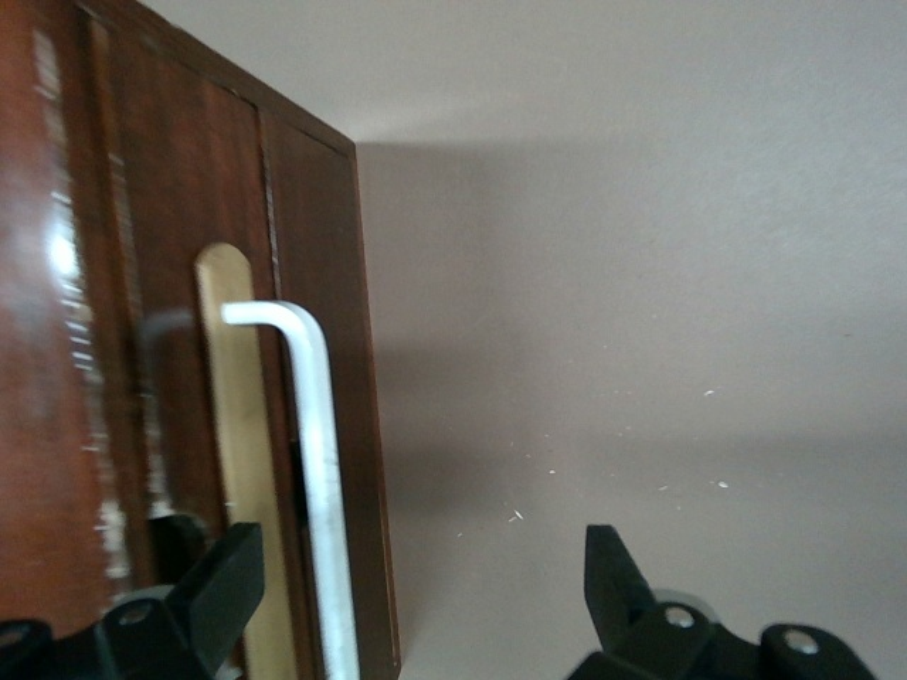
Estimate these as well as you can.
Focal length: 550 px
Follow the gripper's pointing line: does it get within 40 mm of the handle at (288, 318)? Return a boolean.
False
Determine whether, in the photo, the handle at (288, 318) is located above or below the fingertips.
Above
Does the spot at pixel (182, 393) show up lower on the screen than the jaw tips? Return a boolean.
False
